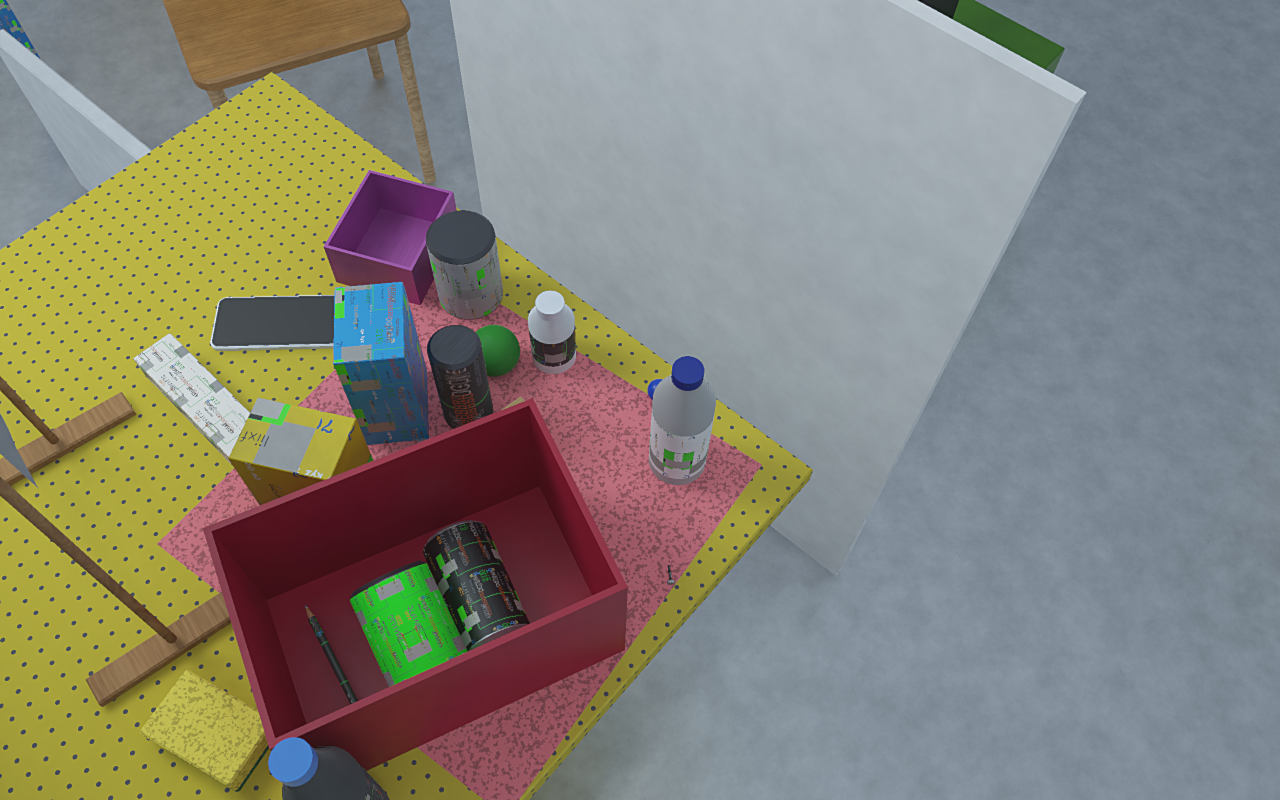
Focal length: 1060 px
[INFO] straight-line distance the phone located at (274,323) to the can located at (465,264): 24.4 centimetres.
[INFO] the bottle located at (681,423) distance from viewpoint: 100.1 centimetres.
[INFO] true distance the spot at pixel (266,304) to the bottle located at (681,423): 52.2 centimetres.
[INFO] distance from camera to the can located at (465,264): 112.0 centimetres.
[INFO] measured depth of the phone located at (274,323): 119.1 centimetres.
